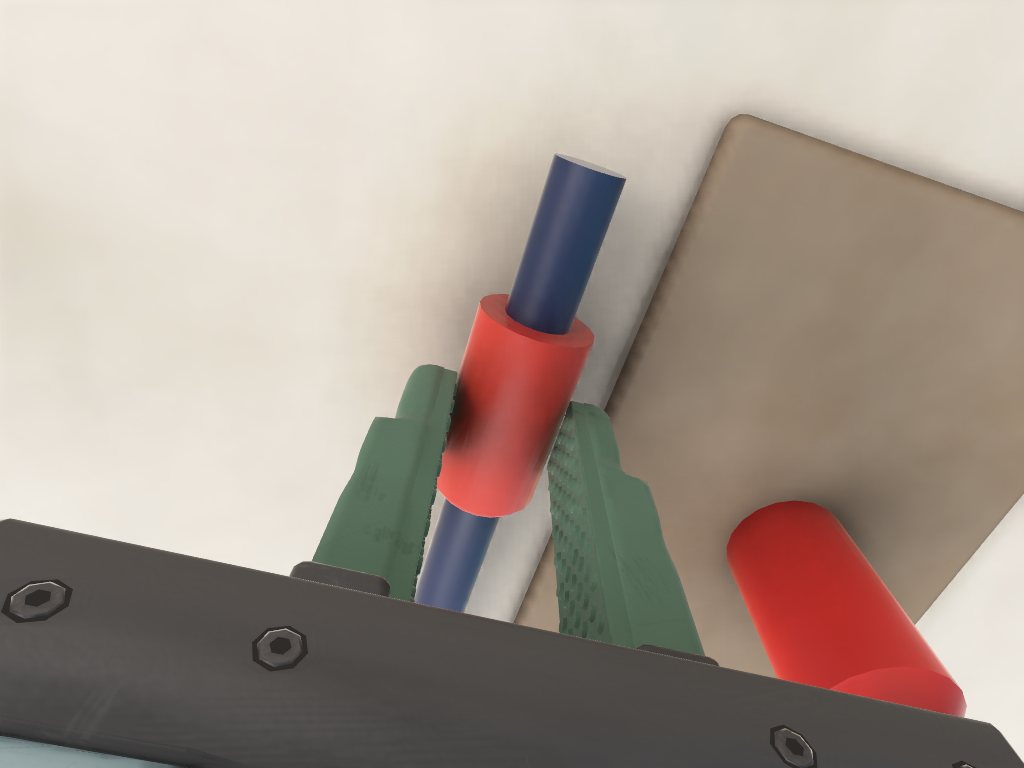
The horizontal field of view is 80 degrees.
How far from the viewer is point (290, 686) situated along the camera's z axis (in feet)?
0.171

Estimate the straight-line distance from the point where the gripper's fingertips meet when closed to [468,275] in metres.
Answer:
0.041

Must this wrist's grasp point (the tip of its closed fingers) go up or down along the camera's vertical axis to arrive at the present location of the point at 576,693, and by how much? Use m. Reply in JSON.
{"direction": "down", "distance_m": 0.021}

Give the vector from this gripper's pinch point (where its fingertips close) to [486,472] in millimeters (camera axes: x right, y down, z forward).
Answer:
(-4, 12, -8)

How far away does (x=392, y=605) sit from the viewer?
62 millimetres

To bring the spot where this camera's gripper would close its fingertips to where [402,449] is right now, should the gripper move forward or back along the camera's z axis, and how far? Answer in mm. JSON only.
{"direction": "back", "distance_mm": 43}

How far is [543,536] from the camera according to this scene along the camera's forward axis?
20.3 centimetres

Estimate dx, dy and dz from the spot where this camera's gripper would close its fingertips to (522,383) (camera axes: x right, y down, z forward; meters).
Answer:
(0.004, -0.009, -0.019)

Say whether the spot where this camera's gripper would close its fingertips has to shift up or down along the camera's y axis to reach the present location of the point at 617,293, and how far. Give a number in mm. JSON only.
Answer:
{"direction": "up", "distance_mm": 33}

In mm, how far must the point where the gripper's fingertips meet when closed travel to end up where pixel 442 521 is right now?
34

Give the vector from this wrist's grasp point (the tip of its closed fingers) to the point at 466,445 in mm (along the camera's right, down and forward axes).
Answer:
(-9, 6, -9)

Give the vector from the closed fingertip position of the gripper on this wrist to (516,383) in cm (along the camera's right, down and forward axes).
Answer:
(0.3, -0.9, -1.8)

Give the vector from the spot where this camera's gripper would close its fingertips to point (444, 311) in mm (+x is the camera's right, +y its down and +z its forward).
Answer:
(-17, -29, 17)

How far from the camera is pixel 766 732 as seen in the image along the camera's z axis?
0.201 feet

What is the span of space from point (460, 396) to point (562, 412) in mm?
24

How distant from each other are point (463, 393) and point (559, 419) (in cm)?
2.4

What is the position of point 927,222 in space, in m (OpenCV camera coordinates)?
(0.101, -0.039, 0.148)

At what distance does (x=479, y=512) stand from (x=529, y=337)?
4.7 centimetres

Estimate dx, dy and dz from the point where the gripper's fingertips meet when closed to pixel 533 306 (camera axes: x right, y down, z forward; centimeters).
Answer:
(0.7, -2.6, -2.0)

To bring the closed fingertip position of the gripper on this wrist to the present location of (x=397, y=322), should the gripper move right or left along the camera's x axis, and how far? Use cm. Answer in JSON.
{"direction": "left", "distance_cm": 3.0}
